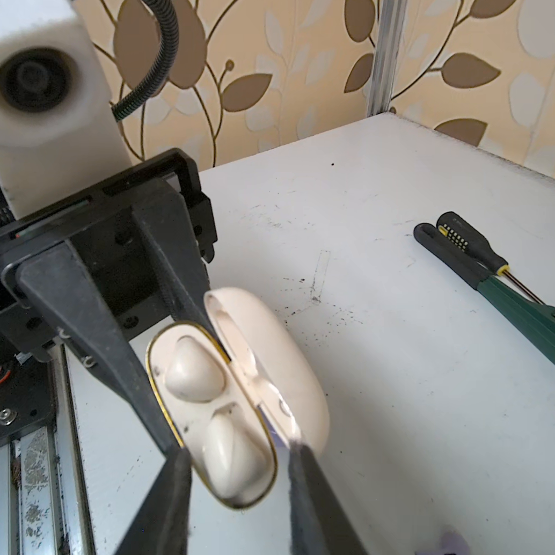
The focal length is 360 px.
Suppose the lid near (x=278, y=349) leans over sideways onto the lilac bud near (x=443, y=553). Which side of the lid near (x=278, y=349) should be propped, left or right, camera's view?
right
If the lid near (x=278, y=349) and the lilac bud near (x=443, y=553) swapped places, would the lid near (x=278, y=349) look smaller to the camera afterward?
yes
